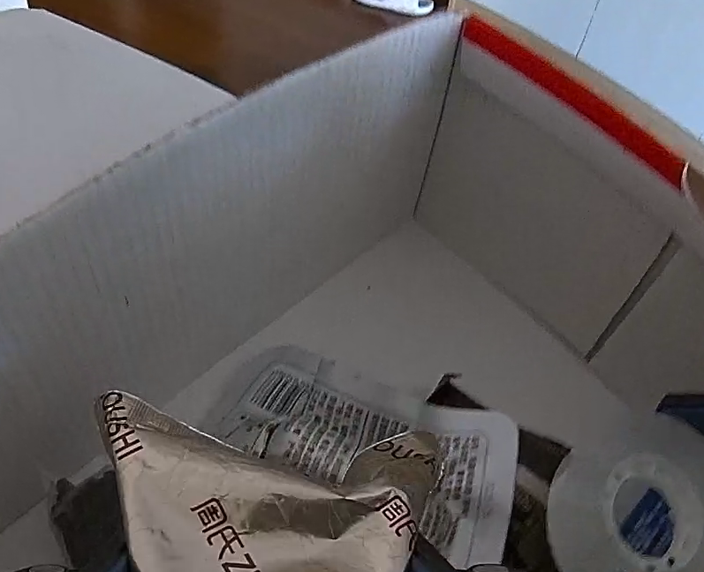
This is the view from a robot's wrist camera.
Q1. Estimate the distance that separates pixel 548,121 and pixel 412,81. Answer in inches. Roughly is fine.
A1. approx 2in

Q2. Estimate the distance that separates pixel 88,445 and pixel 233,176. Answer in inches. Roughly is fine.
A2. approx 4in

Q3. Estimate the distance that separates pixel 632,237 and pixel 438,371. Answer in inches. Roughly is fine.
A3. approx 4in

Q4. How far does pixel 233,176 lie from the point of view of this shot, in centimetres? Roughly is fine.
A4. The depth is 19cm.

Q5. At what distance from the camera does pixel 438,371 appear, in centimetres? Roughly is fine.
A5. 25cm or so.

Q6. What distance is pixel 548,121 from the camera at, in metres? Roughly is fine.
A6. I'd say 0.22m.

